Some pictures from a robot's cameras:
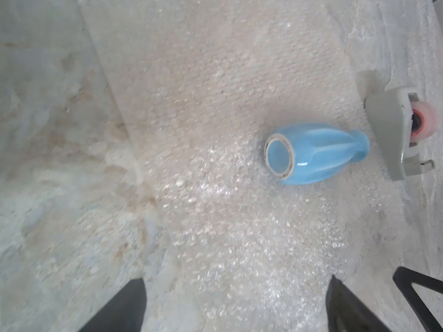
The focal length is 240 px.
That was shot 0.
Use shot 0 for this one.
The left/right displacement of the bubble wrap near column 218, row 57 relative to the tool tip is 2.1 centimeters to the left.
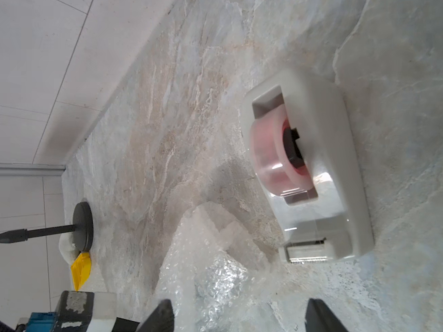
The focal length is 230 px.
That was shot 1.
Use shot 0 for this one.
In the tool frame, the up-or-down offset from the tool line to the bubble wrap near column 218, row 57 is 5.3 centimeters up.
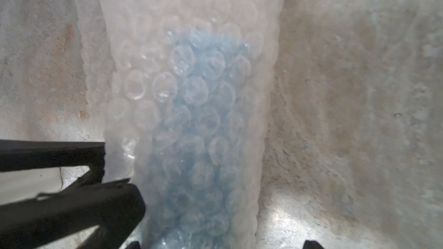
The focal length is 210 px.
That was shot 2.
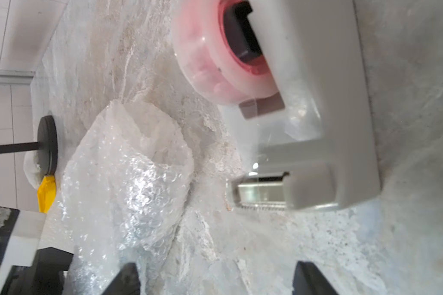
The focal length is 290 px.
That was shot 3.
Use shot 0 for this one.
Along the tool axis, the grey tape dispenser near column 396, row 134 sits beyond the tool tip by 22.1 centimeters.
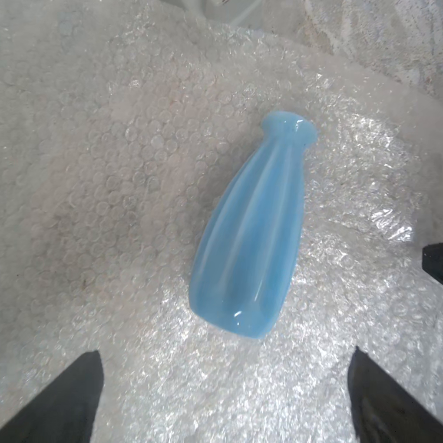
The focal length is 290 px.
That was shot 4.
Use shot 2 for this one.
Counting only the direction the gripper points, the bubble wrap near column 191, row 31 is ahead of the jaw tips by 2.2 centimeters.
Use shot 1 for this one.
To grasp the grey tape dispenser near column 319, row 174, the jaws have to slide right.
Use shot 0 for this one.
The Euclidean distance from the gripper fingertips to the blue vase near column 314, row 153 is 15.8 centimeters.
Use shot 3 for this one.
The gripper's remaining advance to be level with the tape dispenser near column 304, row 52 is 3.7 centimeters.
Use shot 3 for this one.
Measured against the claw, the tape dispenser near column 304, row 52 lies right.
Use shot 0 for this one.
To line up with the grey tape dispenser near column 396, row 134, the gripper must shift right.
